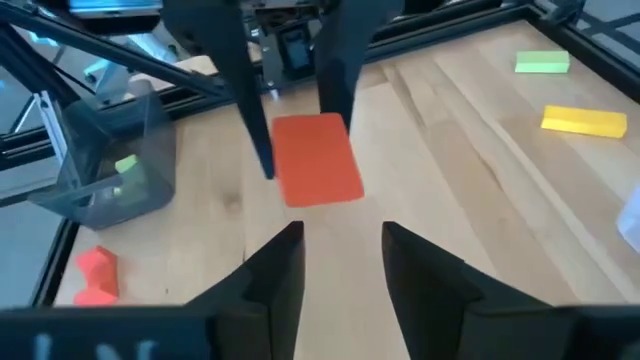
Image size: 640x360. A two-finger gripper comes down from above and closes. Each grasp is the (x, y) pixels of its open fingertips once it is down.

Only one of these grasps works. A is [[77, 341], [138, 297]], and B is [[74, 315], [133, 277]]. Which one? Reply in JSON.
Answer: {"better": "B", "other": "misses"}

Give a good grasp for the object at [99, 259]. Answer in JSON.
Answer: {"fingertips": [[106, 312], [110, 246]]}

